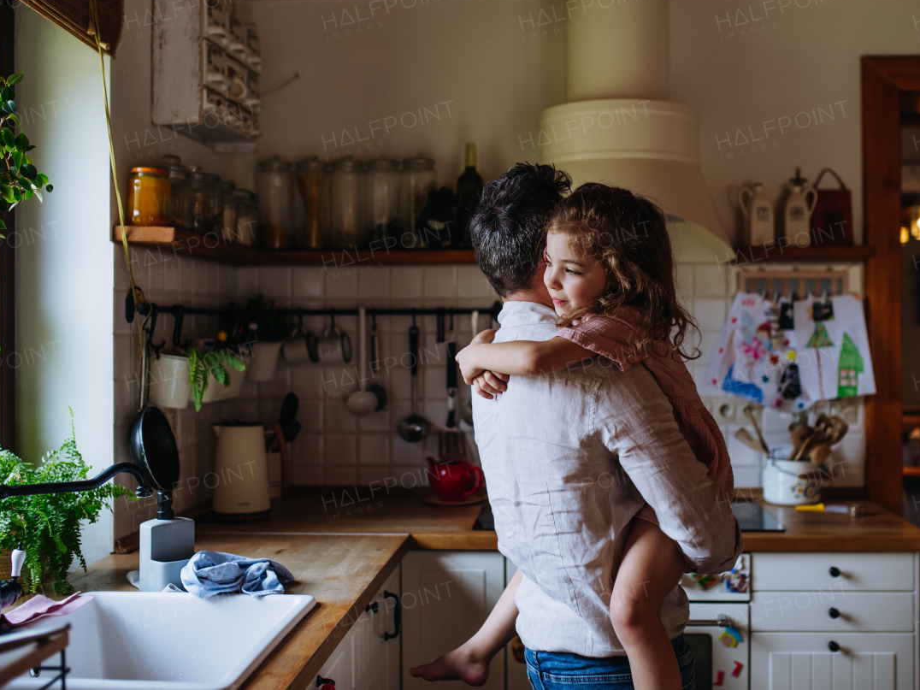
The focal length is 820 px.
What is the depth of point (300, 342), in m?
2.664
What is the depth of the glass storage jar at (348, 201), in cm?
263.9
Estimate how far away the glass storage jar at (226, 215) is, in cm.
236.1
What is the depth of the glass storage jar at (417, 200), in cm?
263.1
